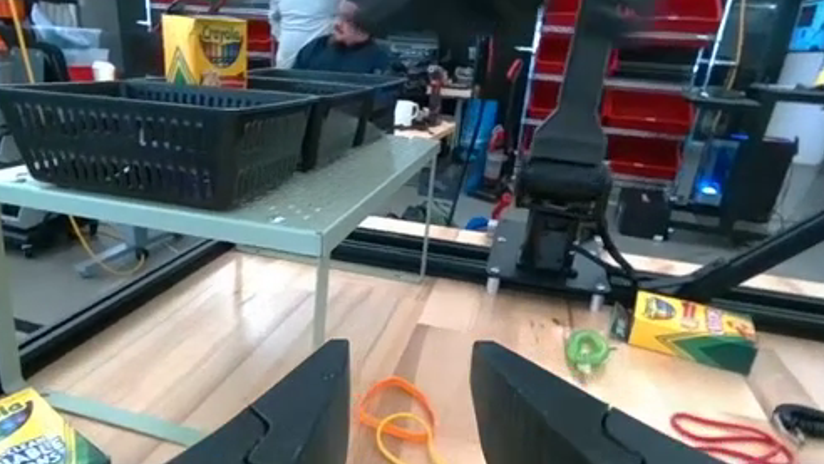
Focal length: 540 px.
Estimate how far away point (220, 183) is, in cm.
27.2
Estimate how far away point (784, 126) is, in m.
3.27
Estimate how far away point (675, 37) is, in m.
3.38
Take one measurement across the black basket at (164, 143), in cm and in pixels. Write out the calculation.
Real size: about 16.1 cm
Opposite edges: (10, 129), (301, 156)
Size in the image = sqrt((301 - 10)^2 + (156 - 129)^2) = 292 px
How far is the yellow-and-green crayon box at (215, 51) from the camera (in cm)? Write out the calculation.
Real size: about 6.0 cm
Opposite edges: (165, 50), (245, 53)
Size in the image = sqrt((245 - 165)^2 + (53 - 50)^2) = 80 px
Depth = focal length * real size / size in the image = 540 * 6.0 / 80 = 40.5 cm
